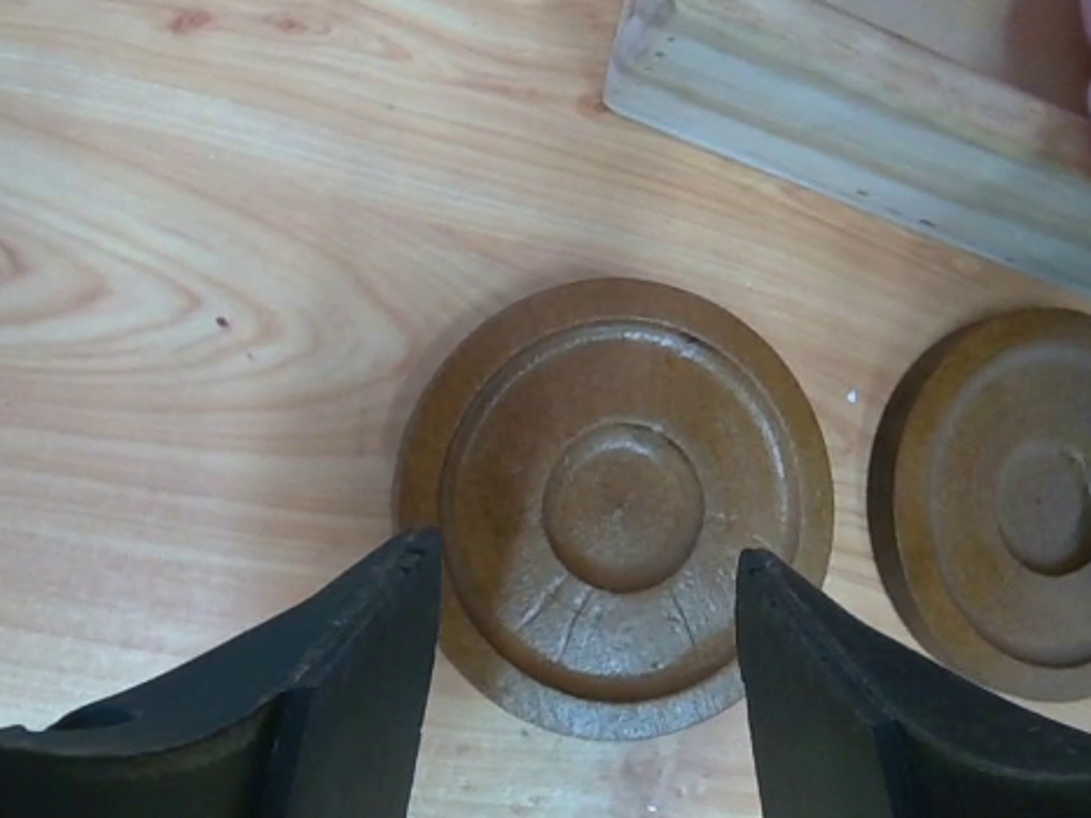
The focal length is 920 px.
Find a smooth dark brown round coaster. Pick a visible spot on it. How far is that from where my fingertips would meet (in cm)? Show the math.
Where the fingertips would meet: at (584, 561), depth: about 14.9 cm
Smooth dark brown round coaster: at (613, 440), depth: about 22.1 cm
Ahead = object depth - fingertip depth = 22.1 - 14.9 = 7.2 cm
Right of the fingertips: about 0.7 cm
Down from the fingertips: about -2.0 cm
Distance = sqrt(ahead^2 + right^2 + down^2) = sqrt(7.2^2 + 0.7^2 + (-2.0)^2) = 7.5 cm
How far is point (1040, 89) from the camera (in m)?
0.268
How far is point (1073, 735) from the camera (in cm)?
7.6
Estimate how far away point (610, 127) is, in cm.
23.4
